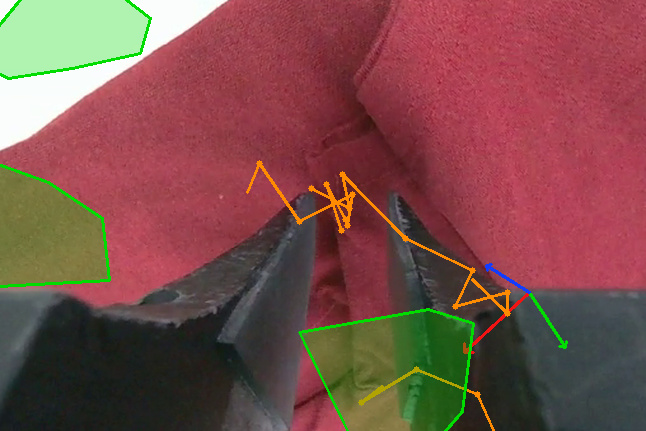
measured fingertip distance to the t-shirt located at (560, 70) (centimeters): 7.7
